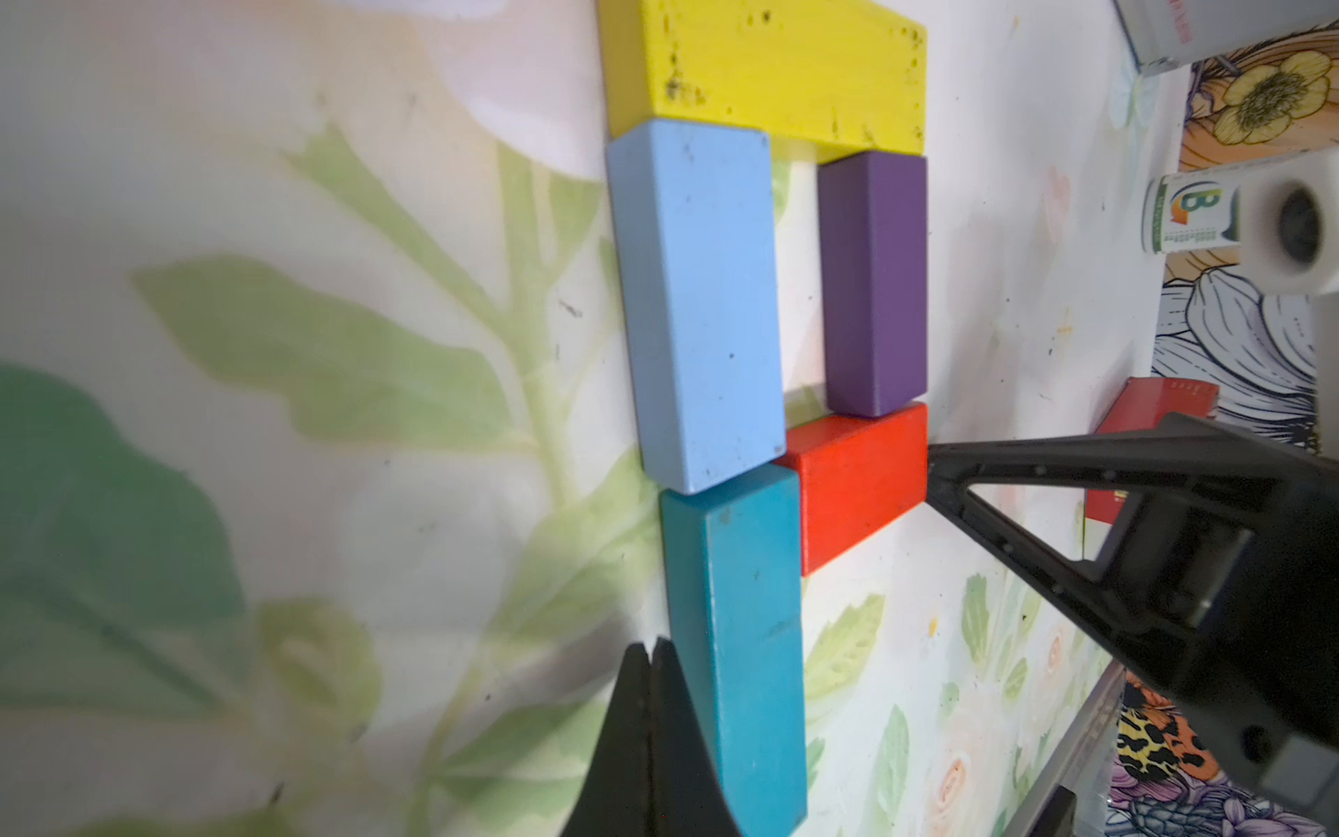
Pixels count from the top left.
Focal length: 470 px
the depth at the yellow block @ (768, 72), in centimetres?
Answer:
8.9 cm
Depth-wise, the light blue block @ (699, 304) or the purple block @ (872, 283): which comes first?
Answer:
the light blue block
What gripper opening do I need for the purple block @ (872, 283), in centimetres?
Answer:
3.0 cm
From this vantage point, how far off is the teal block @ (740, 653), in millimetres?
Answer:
102 mm
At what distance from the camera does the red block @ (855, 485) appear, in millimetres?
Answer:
122 mm
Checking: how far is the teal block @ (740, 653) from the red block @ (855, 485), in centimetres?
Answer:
5.0 cm
